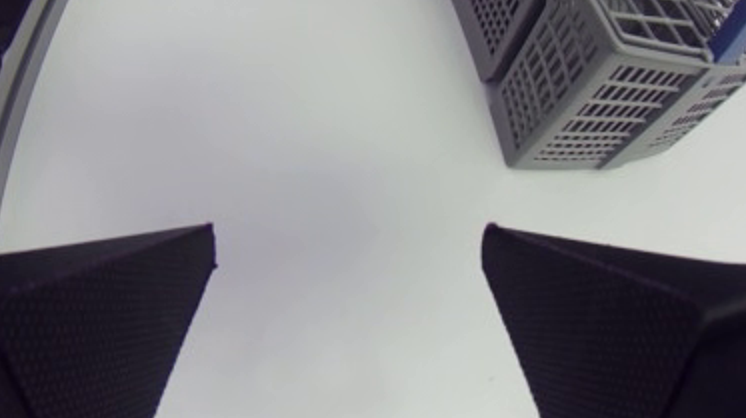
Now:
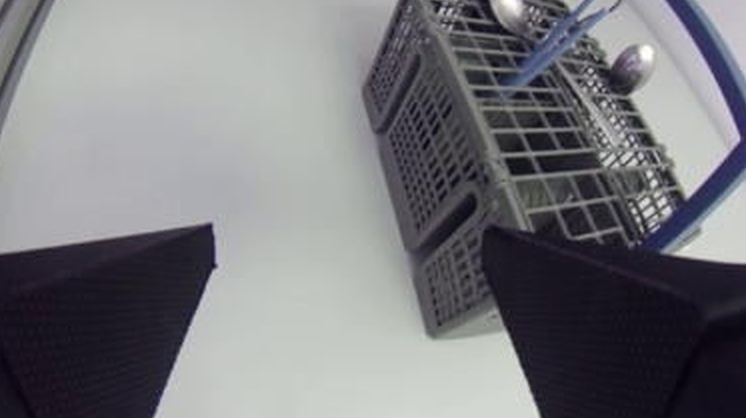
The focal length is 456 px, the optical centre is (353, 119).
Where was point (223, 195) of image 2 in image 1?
[290, 28]
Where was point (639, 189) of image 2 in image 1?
[705, 1]
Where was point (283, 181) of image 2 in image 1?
[350, 17]
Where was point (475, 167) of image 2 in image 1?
out of view
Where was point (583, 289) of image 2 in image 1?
on the gripper
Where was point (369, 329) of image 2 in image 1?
[437, 154]
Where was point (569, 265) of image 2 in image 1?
on the gripper
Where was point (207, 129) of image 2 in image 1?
out of view
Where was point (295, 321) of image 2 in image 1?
[360, 141]
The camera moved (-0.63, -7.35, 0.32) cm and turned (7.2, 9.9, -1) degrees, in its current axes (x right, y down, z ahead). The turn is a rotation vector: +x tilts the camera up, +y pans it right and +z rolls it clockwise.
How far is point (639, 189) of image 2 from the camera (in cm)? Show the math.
Match in image 1: (705, 1)
Lens distortion: too large to triangulate
Estimated depth ≈ 22.0 cm
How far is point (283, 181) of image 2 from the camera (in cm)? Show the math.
Match in image 1: (350, 17)
Lens distortion: small
Corrected for the turn = (350, 17) rotated by (-7.2, -9.9, 1) degrees = (272, 74)
Disparity in y = 74 - 181 = -107 px
Pixels from centre = 74 - 119 = -45 px
Depth = (focal length × move down - pixels from centre × move ahead) / disparity = (456 × (-7.35) - (-45) × 0.32) / (-107) = (-3351.6 - (-14.4)) / (-107) = -3337.2 / (-107) = 31.2 cm
